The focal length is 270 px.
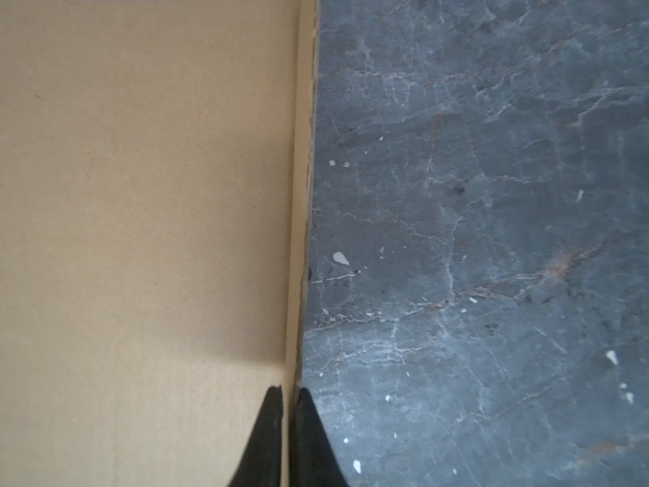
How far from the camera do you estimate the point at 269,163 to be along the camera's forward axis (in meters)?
0.123

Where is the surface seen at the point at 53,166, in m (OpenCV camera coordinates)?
(-0.124, -0.033, 0.108)

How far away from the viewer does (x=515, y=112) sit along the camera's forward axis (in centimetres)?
16.1

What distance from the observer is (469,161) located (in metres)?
0.157

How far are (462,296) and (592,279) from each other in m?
0.074

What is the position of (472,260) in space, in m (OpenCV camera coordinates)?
(0.078, 0.009, 0.159)

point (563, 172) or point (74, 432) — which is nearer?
point (74, 432)

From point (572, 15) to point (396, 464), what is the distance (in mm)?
243

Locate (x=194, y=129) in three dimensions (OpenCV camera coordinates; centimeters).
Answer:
(-6.0, -4.9, 11.7)

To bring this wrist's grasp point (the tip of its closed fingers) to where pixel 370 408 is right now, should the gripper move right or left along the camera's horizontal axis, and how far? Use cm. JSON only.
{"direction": "right", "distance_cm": 3.8}

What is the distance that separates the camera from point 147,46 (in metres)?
0.114

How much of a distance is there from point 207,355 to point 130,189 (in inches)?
3.17

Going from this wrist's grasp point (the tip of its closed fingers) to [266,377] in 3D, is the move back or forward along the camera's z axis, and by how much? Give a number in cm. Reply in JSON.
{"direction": "forward", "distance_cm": 3.5}

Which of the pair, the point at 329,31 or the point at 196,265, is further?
the point at 329,31

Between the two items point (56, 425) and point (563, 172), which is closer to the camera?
point (56, 425)

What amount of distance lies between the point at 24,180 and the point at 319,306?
15.0 cm

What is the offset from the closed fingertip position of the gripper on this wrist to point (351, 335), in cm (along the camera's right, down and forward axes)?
(2.7, -0.5, 5.5)

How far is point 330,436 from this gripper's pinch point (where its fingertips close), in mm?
73

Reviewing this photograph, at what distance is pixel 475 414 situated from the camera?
16.2 cm

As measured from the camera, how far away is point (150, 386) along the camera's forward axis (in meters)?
0.119

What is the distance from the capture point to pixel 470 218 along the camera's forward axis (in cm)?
15.8

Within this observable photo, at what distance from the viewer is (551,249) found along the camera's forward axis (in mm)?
167

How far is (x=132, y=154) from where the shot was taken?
0.372 feet

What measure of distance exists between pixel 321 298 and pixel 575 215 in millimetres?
145

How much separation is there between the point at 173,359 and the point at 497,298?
6.70 inches
